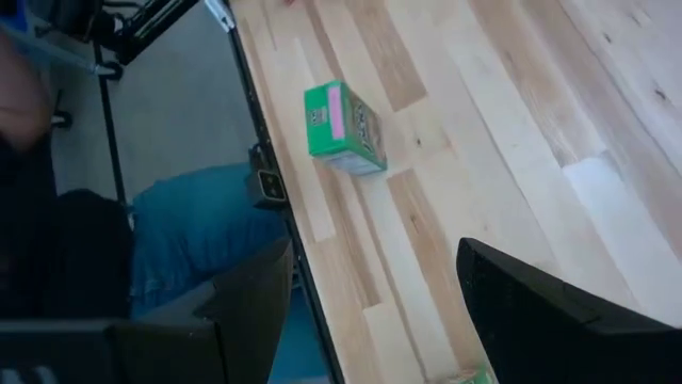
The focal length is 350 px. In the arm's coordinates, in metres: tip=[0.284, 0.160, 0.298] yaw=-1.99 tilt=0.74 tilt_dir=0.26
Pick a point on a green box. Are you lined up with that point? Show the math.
Green box: at (342, 122)
Where the gripper would land, going straight down: (494, 259)
Gap right in the image ≈ -0.113 m
Gap up in the image ≈ 0.134 m
Image right, in the arm's axes = (cos(yaw), sin(yaw)) = (cos(-1.99), sin(-1.99)) = (-0.407, -0.913)
Image up, in the arm's axes = (-sin(yaw), cos(yaw)) = (0.913, -0.407)
Move = gap right * image right + gap up * image up = -0.113 * (-0.407, -0.913) + 0.134 * (0.913, -0.407) = (0.168, 0.049) m
New position = tip + move = (0.284, 0.160) + (0.168, 0.049) = (0.452, 0.209) m
Length of the move = sqrt(0.168^2 + 0.049^2) = 0.175 m
Lined up (within 0.02 m)? 0.175 >= 0.02, so no
